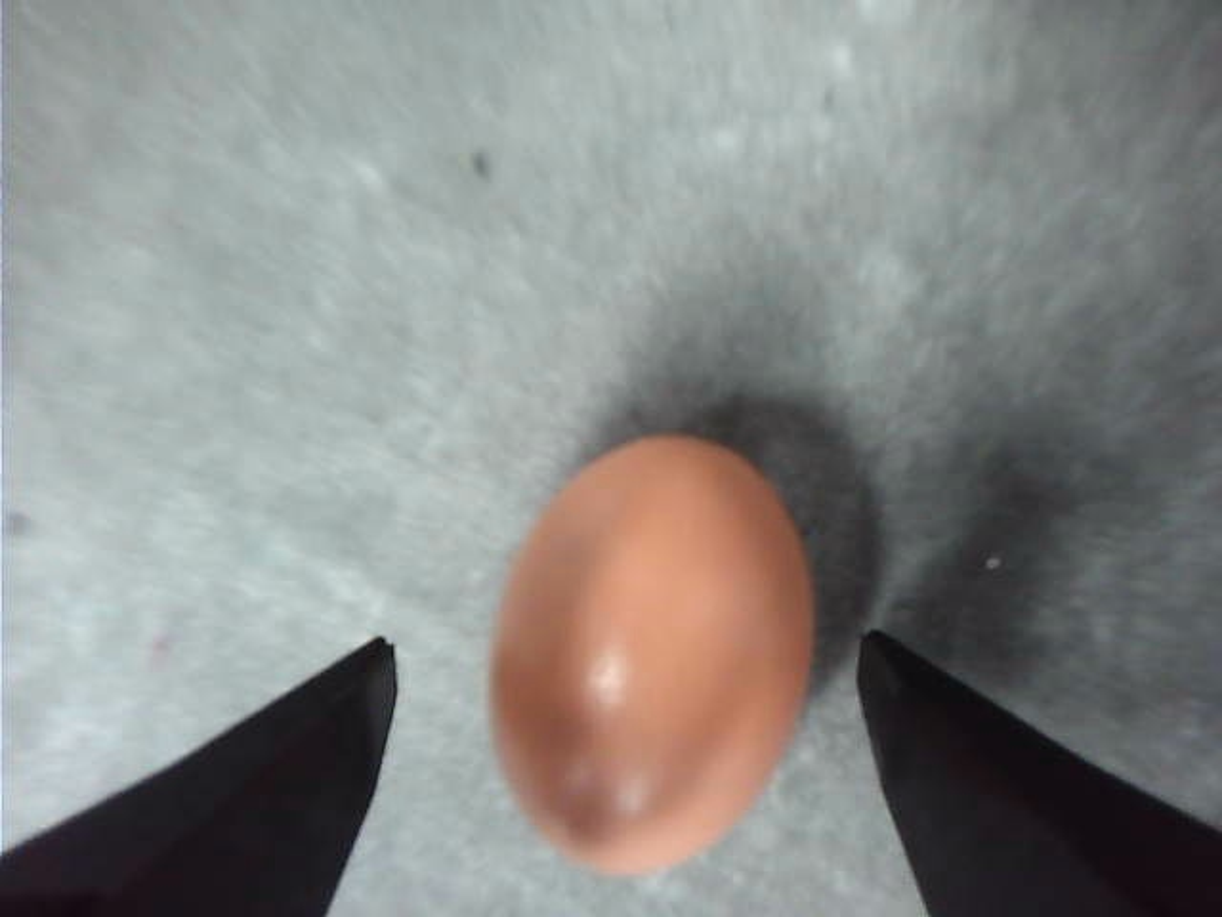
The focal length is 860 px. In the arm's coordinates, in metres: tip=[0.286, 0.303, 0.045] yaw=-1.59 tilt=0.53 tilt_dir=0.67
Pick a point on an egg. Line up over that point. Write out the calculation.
Egg: pixel (655, 639)
Going straight down, the gripper lands at: (633, 662)
Error right in the image ~ 0.010 m
Error up in the image ~ 0.007 m
Image right, in the arm's axes = (cos(yaw), sin(yaw)) = (cos(-1.59), sin(-1.59)) = (-0.019, -1.000)
Image up, in the arm's axes = (-sin(yaw), cos(yaw)) = (1.000, -0.019)
Move = error right * image right + error up * image up = 0.010 * (-0.019, -1.000) + 0.007 * (1.000, -0.019) = (0.007, -0.010) m
Target = tip + move = (0.286, 0.303) + (0.007, -0.010) = (0.293, 0.293) m
Distance to move = sqrt(0.007**2 + (-0.010)**2) = 0.012 m
Lined up to begin with (within 0.02 m)? 0.012 < 0.02, so yes
